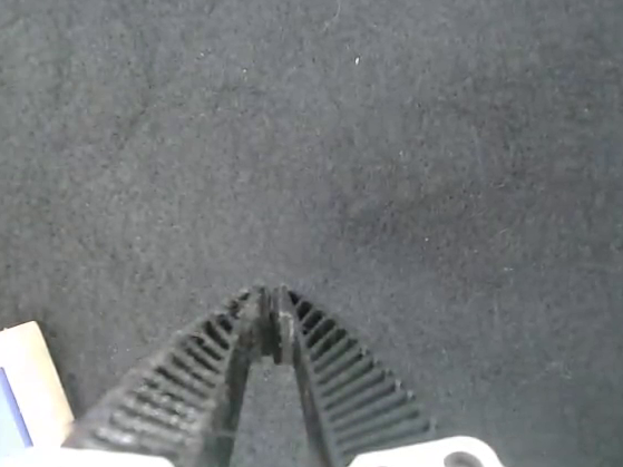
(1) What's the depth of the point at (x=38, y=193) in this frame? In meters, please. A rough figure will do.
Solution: 0.16 meters.
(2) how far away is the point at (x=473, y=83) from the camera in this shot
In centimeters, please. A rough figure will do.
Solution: 15 centimeters.
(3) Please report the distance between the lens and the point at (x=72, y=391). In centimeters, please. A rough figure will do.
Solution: 16 centimeters.
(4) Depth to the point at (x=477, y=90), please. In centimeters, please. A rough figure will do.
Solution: 15 centimeters.
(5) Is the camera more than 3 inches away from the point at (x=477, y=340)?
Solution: Yes.
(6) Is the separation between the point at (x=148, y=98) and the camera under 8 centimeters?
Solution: No.
